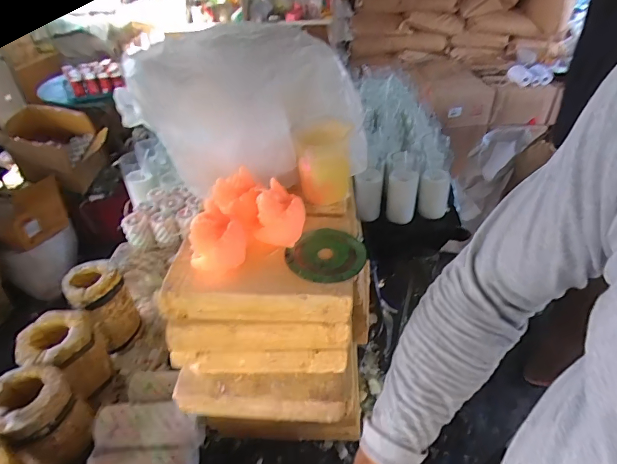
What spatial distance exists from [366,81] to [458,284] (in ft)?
4.136

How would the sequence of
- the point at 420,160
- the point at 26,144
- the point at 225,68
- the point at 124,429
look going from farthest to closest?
1. the point at 26,144
2. the point at 420,160
3. the point at 124,429
4. the point at 225,68

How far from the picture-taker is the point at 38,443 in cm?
48.9

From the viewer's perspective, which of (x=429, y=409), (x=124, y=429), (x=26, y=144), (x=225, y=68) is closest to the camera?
(x=429, y=409)

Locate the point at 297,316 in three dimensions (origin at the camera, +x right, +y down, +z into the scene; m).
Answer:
(-0.012, 0.092, 0.423)

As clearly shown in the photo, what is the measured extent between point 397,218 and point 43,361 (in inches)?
30.59

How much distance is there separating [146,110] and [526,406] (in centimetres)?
135.9

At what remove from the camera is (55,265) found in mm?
1749

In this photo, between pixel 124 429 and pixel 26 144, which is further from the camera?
pixel 26 144

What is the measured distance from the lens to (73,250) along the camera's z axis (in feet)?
6.069

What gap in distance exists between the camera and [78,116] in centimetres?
187.9

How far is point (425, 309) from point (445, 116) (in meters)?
2.104

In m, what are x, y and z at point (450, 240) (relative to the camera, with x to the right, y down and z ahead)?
(0.371, 0.022, 1.019)

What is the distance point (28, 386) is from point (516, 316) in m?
0.591

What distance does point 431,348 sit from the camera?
1.296 ft

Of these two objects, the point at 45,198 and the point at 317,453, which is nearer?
the point at 317,453

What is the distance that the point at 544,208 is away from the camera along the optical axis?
29.6 centimetres

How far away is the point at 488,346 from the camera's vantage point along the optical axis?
39.1 centimetres

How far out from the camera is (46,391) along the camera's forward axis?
484 millimetres

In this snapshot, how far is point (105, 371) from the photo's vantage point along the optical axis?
0.641 m

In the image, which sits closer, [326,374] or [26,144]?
[326,374]

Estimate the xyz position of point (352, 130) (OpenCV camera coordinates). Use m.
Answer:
(0.058, -0.133, 0.511)

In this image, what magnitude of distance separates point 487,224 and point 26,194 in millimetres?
1862
